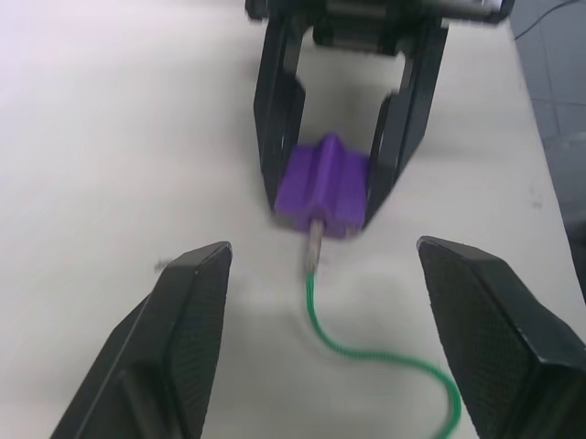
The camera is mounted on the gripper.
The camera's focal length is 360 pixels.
(1) If you measured straight from the spot at <569, 302> to the spot at <425, 35> with a ruler, what would you get?
Solution: around 10.7 centimetres
(2) So is the spot at <310, 212> further from the camera than 6 centimetres, would you say? Reply YES or NO.
Solution: YES
(3) i need the depth for the spot at <333, 143>
Solution: around 12.9 centimetres
(4) What's the camera's distance to the spot at <425, 35>?
Solution: around 12.0 centimetres
(5) Give the depth of the spot at <279, 244> relative to the camera.
Solution: around 13.4 centimetres
(6) How far into the scene is the spot at <302, 311>, counting from the camera?
Solution: around 12.1 centimetres
(7) How far into the scene is the spot at <569, 302>, counting from the camera?
Solution: around 12.8 centimetres
